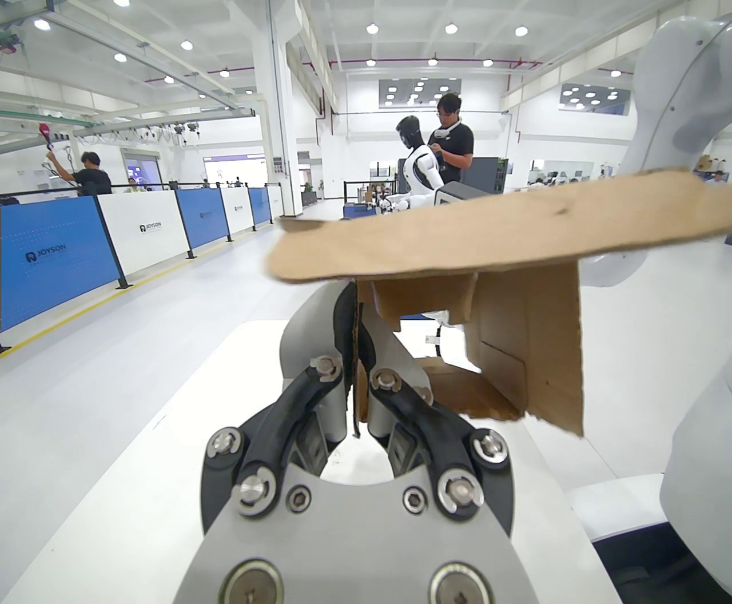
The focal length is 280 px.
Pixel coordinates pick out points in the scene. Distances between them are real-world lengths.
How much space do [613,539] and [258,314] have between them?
2286 mm

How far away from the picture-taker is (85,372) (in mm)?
1575

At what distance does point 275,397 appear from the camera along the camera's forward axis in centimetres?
48.1

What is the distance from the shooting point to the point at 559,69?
5.423 metres

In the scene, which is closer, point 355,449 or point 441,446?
point 441,446

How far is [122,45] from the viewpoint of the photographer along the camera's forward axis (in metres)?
3.406

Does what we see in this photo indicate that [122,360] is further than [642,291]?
No

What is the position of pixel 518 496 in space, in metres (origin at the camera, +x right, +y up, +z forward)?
(0.193, -0.223, 0.312)

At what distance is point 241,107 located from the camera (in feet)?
18.435

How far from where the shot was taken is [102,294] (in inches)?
107.72

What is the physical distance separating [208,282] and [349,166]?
5.588 meters

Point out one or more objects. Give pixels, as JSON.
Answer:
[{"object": "carton", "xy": [491, 239]}]

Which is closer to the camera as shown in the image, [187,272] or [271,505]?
[271,505]

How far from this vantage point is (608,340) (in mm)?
1826

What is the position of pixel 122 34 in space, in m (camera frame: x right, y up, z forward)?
(-3.446, 4.057, 3.510)

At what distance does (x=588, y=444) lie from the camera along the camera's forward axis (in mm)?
1100

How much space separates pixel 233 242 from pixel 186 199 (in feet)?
3.624

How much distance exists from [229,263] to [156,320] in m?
1.693
